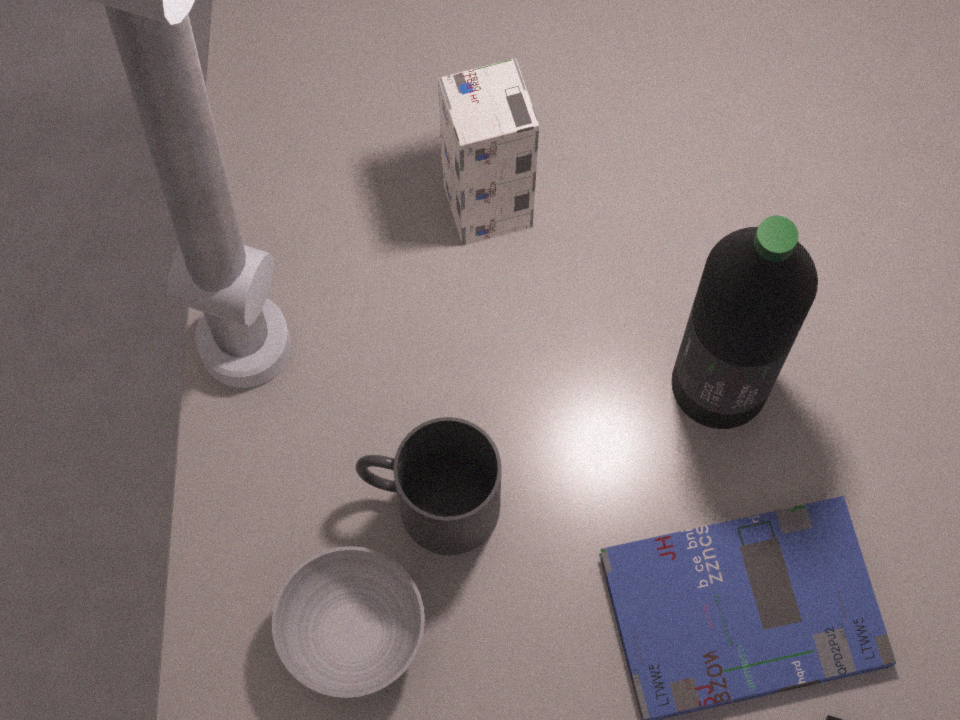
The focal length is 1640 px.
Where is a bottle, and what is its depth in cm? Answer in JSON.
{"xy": [743, 323], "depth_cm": 125.0}
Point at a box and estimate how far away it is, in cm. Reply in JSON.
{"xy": [488, 150], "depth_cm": 137.5}
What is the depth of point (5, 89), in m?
2.654
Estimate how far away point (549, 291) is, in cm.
151.7
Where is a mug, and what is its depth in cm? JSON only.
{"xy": [443, 484], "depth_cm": 144.6}
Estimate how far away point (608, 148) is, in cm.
157.0
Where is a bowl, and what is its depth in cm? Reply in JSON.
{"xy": [348, 621], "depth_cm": 140.2}
